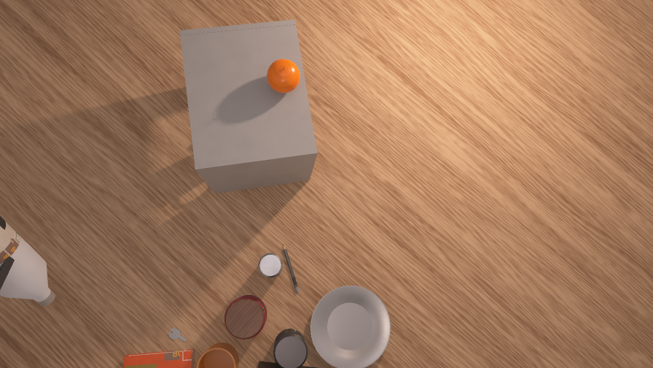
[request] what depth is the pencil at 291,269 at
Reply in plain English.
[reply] The camera's distance to the pencil at 291,269 comes out to 107.9 centimeters.
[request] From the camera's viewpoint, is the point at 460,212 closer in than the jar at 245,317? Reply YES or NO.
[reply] NO.
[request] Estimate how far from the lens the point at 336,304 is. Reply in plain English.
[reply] The estimated depth of the point at 336,304 from the camera is 107.4 centimeters.
